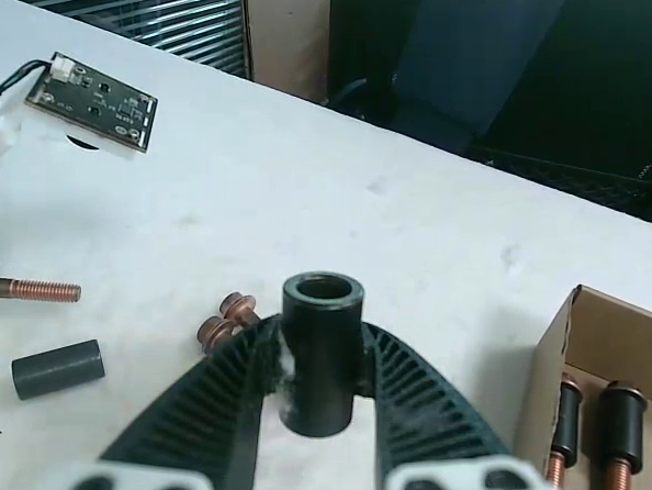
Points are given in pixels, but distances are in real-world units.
Q: If I drew a straight line from the spot at (x=336, y=153) to the spot at (x=303, y=37), how long would it be? No need to be exact.
A: 1107 millimetres
Q: Could you work out the distance between the spot at (x=30, y=135) and the spot at (x=454, y=485)? No need to be exact.
A: 406 millimetres
Q: For this image, determine the depth of the spot at (x=454, y=485). No need to be exact.
A: 72 millimetres
Q: Which has the lower depth value, the spot at (x=201, y=331) or the spot at (x=375, y=318)?
A: The spot at (x=201, y=331)
Q: What's the distance to the spot at (x=336, y=153) from the camera position? No need to be exact.
A: 426 millimetres
Q: How far into the scene is the spot at (x=30, y=135), counting from the camera? No need to be exact.
A: 378 millimetres
